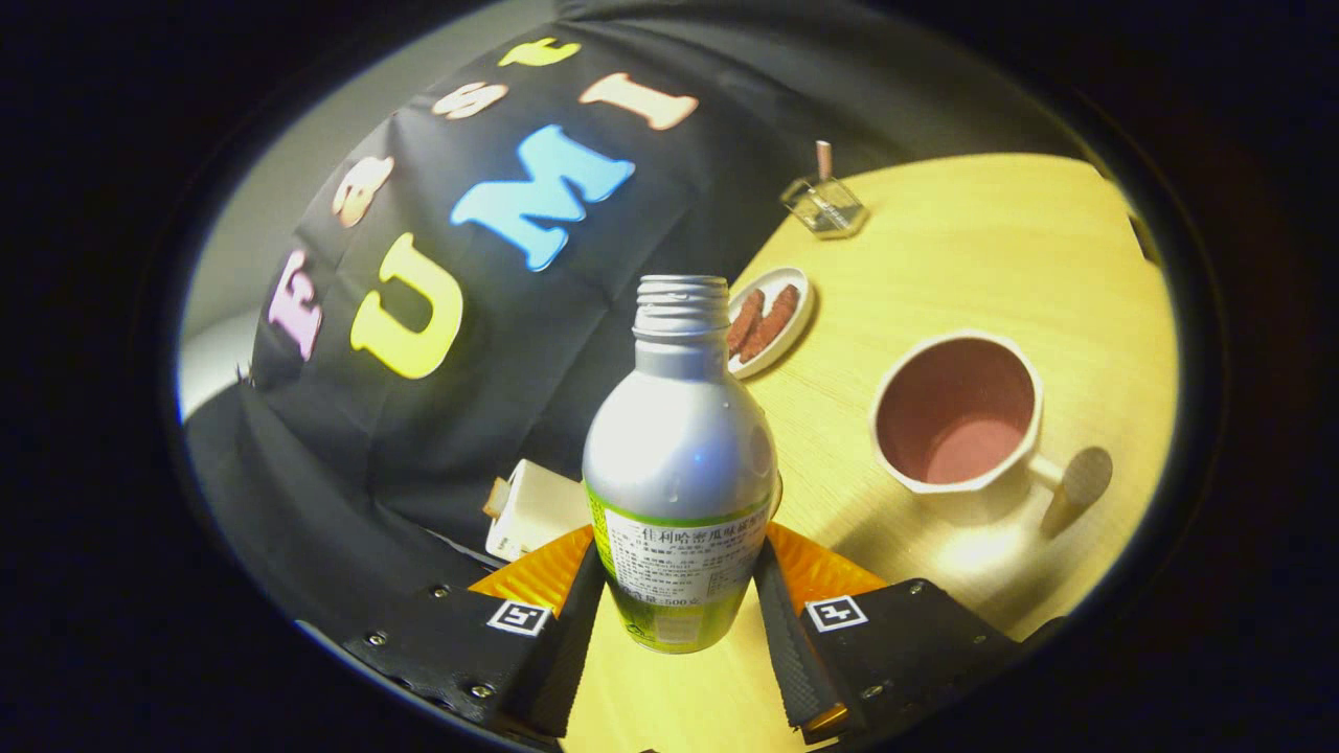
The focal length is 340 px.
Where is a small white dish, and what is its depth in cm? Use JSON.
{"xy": [773, 319], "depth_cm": 44.8}
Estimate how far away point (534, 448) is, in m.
0.704
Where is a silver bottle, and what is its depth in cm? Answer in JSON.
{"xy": [680, 460], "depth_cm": 8.5}
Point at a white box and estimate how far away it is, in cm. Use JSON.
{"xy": [532, 507], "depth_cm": 40.8}
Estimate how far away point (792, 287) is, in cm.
44.7
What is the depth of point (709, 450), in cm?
8.7
